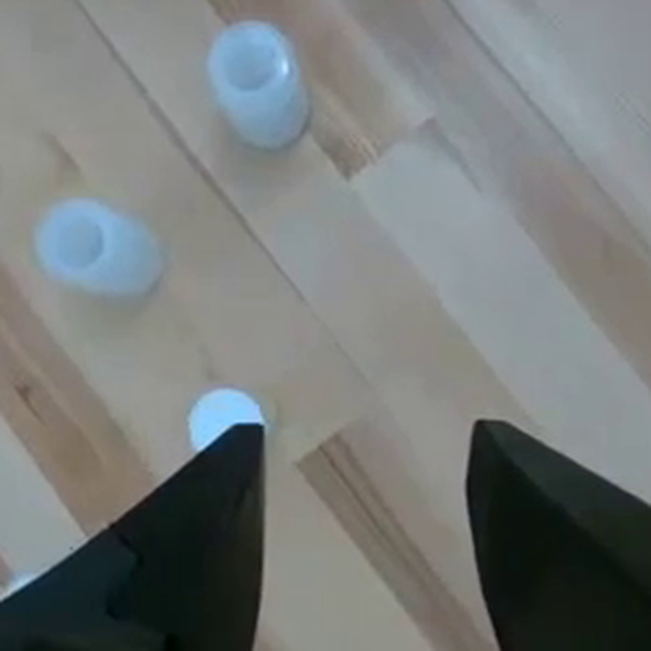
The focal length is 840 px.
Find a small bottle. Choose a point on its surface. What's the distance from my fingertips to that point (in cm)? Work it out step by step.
Where the fingertips would meet: at (369, 468), depth ≈ 10.9 cm
Small bottle: at (255, 73), depth ≈ 30.0 cm
Ahead = object depth − fingertip depth = 30.0 − 10.9 = 19.1 cm
Right of the fingertips ≈ -2.2 cm
Down from the fingertips ≈ -10.8 cm
Distance = √(ahead² + right² + down²) = √(19.1² + (-2.2)² + (-10.8)²) = 22.1 cm
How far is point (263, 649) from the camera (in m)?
0.35
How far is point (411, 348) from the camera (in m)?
0.35
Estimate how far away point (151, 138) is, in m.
0.36
